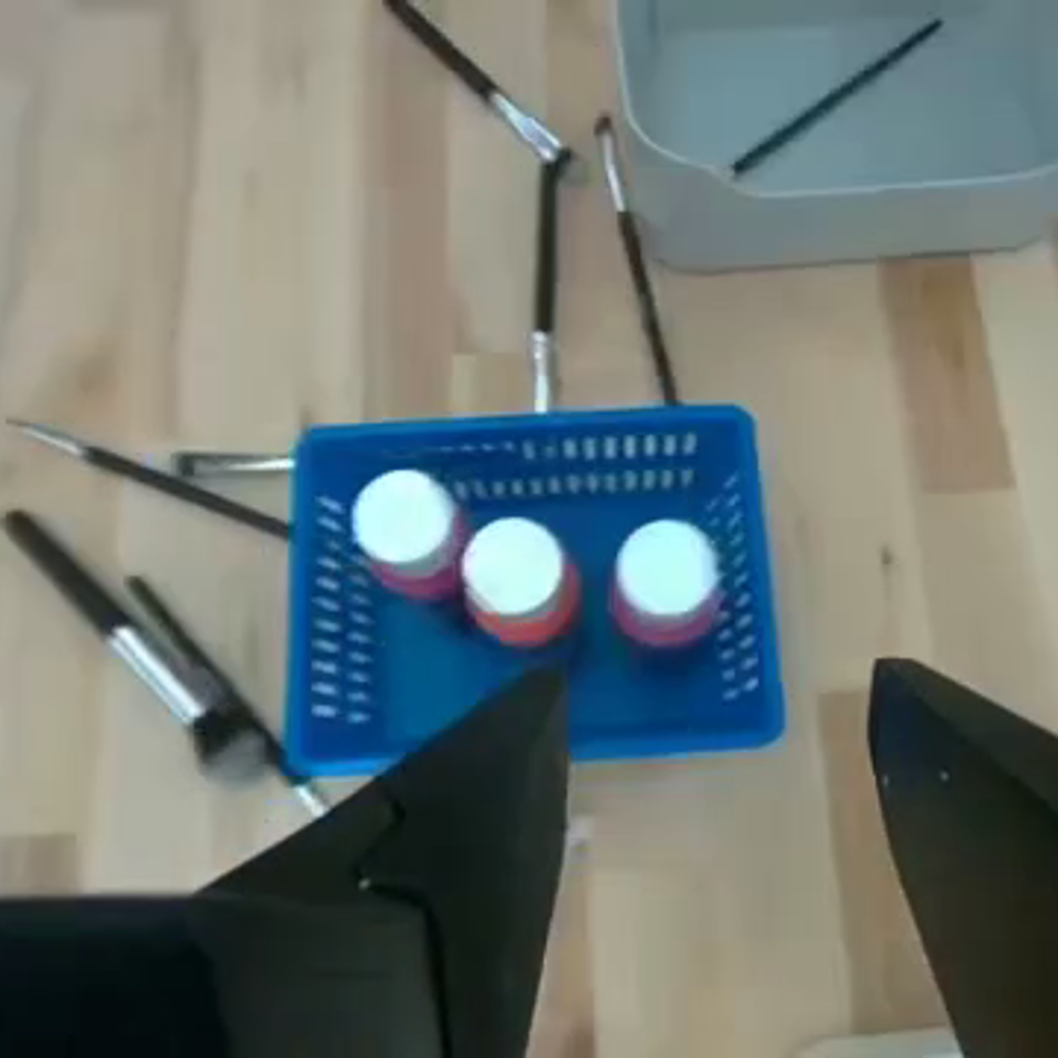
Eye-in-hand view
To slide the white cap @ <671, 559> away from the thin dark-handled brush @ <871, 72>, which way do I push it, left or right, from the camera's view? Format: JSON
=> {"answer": "left"}
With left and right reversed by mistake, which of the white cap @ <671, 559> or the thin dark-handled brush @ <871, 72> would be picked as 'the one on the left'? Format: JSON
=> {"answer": "the thin dark-handled brush"}
